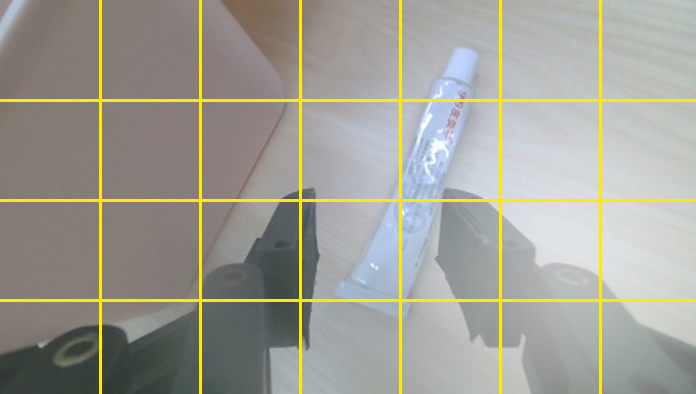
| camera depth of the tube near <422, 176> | 6.4 inches |
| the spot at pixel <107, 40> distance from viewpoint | 3.8 inches |
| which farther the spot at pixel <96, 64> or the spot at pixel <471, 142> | The spot at pixel <471, 142> |
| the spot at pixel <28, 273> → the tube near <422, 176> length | 5.7 inches |
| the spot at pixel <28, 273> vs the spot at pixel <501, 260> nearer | The spot at pixel <501, 260> |
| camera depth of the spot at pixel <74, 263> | 4.8 inches |
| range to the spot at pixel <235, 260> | 7.7 inches |
